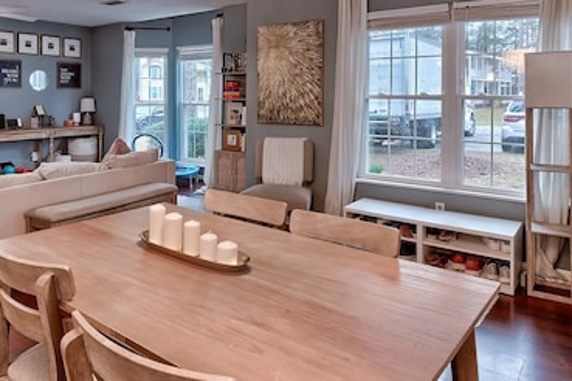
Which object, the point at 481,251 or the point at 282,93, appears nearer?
the point at 481,251

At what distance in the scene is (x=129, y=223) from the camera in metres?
2.32

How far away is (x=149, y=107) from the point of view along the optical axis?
7442 millimetres

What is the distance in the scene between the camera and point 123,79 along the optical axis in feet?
23.4

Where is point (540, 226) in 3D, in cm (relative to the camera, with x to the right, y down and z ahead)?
(177, 24, 355)

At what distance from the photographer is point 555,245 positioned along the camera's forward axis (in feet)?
12.2

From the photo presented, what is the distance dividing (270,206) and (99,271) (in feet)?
3.06

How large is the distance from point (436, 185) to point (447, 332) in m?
3.05

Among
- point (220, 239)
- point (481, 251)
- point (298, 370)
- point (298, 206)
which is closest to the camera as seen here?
point (298, 370)

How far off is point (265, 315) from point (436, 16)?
3.43m

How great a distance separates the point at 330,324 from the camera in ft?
4.53

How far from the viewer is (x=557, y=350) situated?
2.85m

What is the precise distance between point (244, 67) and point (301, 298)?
4631 millimetres

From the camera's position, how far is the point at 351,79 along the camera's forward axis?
438 cm

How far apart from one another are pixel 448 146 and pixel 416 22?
3.61 ft

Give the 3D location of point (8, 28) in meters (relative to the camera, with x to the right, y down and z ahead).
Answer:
(-4.06, -2.37, 6.48)

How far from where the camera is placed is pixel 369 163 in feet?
15.2

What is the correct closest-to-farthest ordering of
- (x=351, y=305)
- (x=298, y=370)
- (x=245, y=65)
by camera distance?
(x=298, y=370), (x=351, y=305), (x=245, y=65)

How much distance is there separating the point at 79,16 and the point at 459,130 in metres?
5.49

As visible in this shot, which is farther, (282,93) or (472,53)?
(282,93)

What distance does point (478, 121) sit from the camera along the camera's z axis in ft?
13.3

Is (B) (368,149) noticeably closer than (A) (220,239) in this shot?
No

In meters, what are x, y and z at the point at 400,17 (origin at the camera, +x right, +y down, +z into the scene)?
(1.00, -1.52, 4.15)
